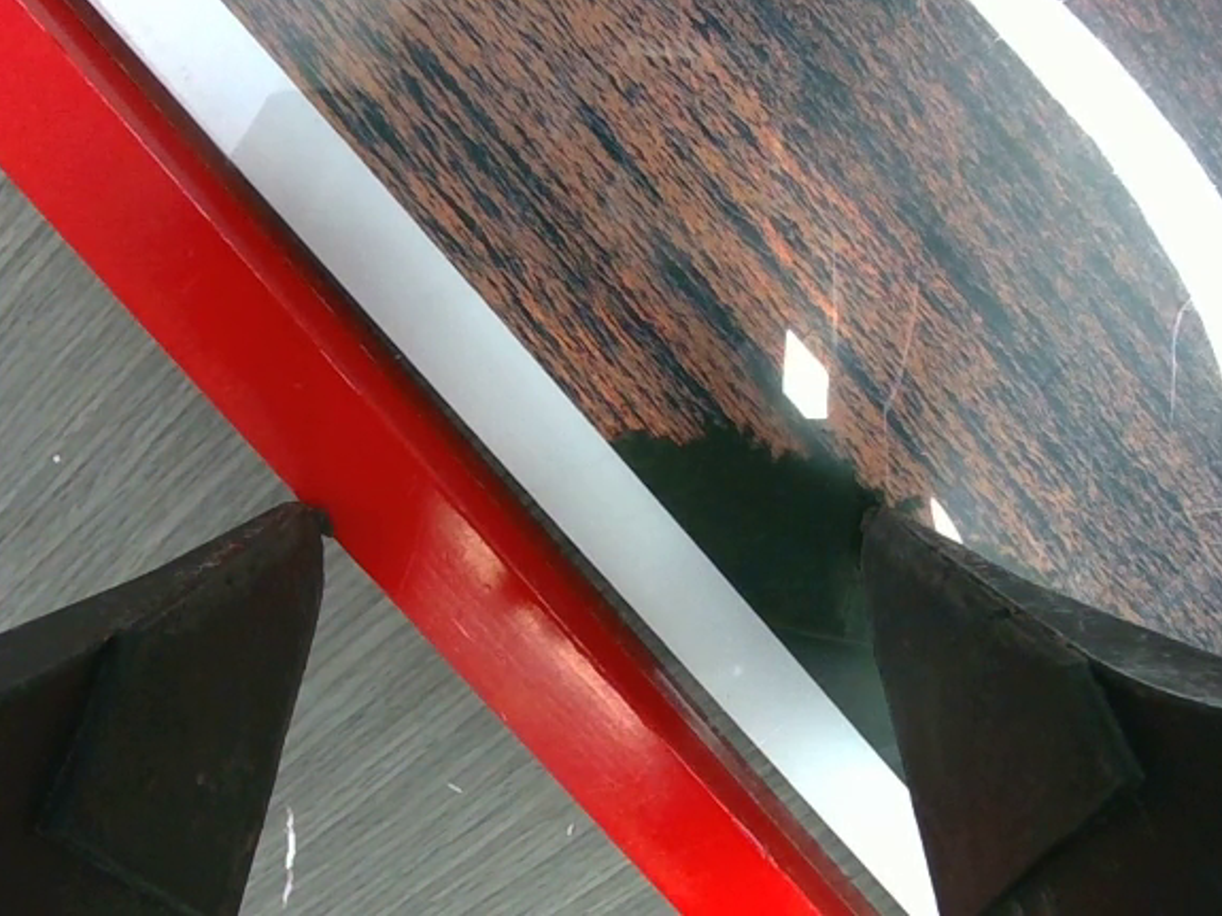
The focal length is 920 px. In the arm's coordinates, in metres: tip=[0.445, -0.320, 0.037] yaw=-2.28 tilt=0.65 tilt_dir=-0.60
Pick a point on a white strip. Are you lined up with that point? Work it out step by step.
White strip: pixel (1078, 71)
Where the gripper would land if lowered straight down: (594, 507)
Gap right in the image ≈ 0.071 m
Gap up in the image ≈ 0.069 m
Image right, in the arm's axes = (cos(yaw), sin(yaw)) = (cos(-2.28), sin(-2.28)) = (-0.651, -0.759)
Image up, in the arm's axes = (-sin(yaw), cos(yaw)) = (0.759, -0.651)
Move = gap right · image right + gap up · image up = 0.071 · (-0.651, -0.759) + 0.069 · (0.759, -0.651) = (0.006, -0.099) m
Target = tip + move = (0.445, -0.320) + (0.006, -0.099) = (0.451, -0.419) m
Distance to move = √(0.006² + (-0.099)²) = 0.099 m
Lined up (within 0.02 m)? 0.099 ≥ 0.02, so no
